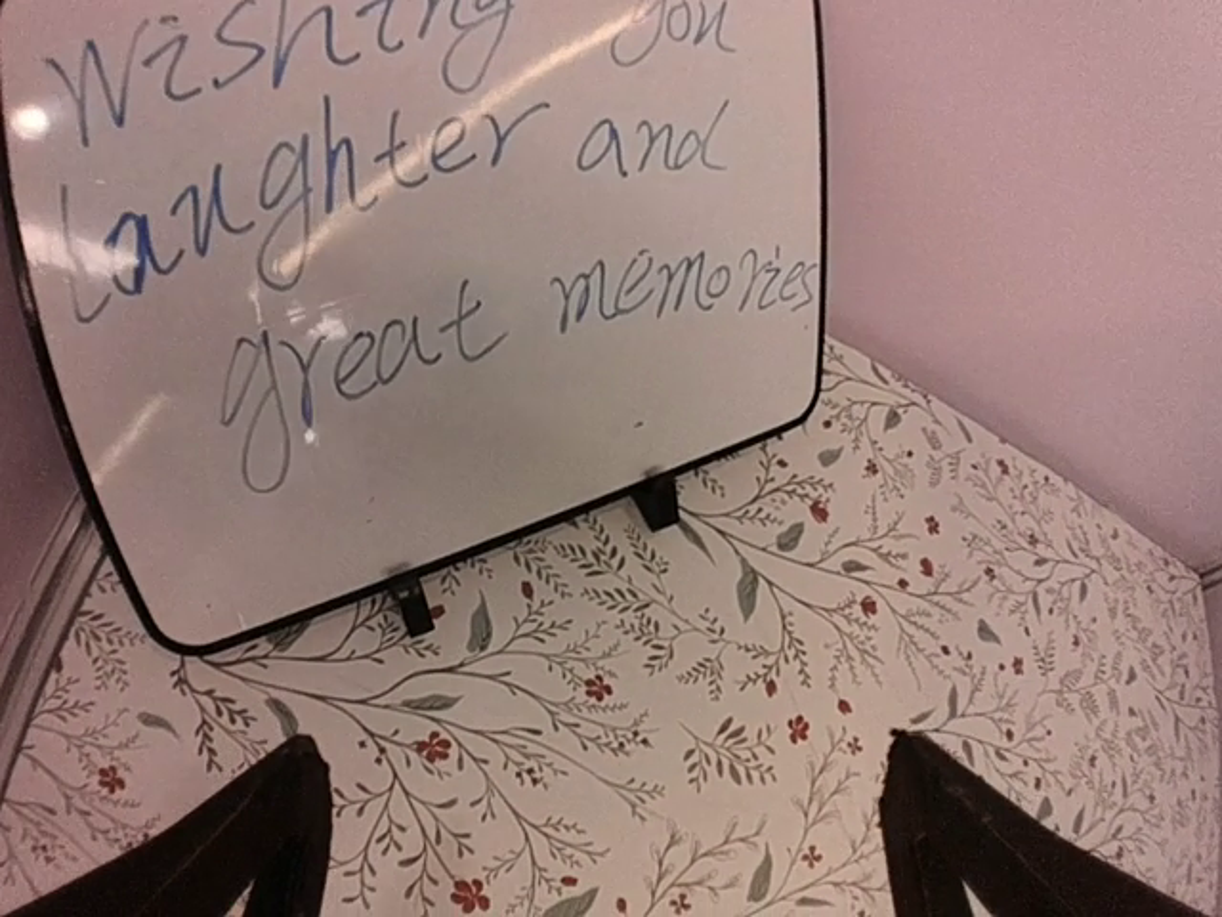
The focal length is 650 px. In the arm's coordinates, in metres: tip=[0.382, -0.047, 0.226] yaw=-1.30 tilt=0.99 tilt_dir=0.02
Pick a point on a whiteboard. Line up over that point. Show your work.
Whiteboard: pixel (401, 277)
Going straight down, the gripper lands at: (441, 772)
Gap right in the image ~ -0.050 m
Gap up in the image ~ 0.182 m
Image right, in the arm's axes = (cos(yaw), sin(yaw)) = (cos(-1.30), sin(-1.30)) = (0.267, -0.964)
Image up, in the arm's axes = (-sin(yaw), cos(yaw)) = (0.964, 0.267)
Move = gap right * image right + gap up * image up = -0.050 * (0.267, -0.964) + 0.182 * (0.964, 0.267) = (0.162, 0.097) m
Goal = tip + move = (0.382, -0.047) + (0.162, 0.097) = (0.544, 0.050) m
Distance to move = sqrt(0.162**2 + 0.097**2) = 0.189 m
Already lined up (within 0.02 m)? 0.189 >= 0.02, so no
